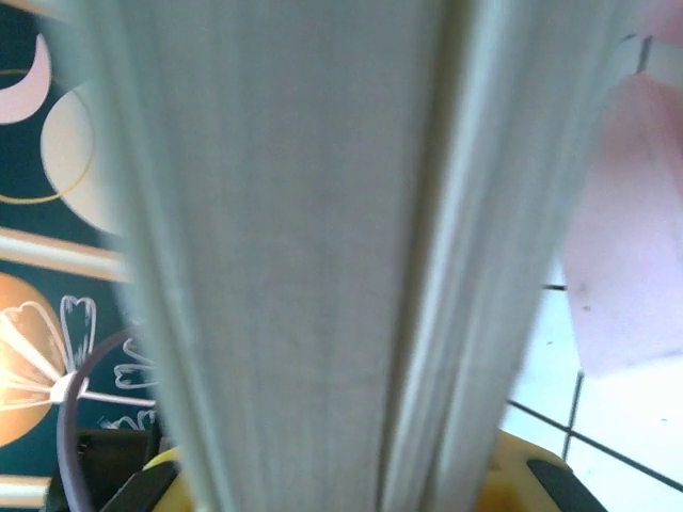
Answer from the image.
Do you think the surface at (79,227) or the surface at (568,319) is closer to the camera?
I'd say the surface at (568,319).
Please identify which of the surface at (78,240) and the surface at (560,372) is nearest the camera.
the surface at (560,372)
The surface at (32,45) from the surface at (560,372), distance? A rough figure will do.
It comes to 731 mm.
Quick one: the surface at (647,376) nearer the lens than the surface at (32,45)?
Yes
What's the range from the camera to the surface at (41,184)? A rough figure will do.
590 mm or so.
